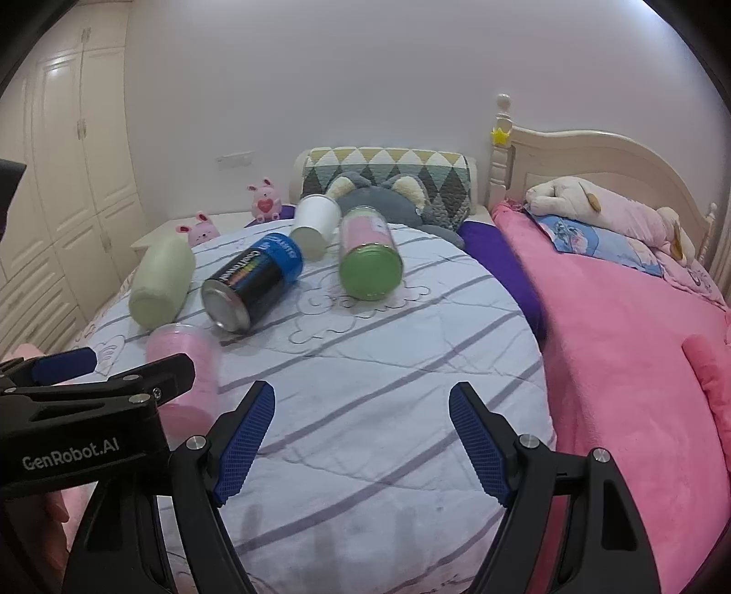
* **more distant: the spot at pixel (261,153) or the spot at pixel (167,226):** the spot at pixel (167,226)
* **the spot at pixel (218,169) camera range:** 49 in
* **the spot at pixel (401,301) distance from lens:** 12 in
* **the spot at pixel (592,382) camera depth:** 14 in
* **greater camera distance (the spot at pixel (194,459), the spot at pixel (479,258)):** the spot at pixel (479,258)
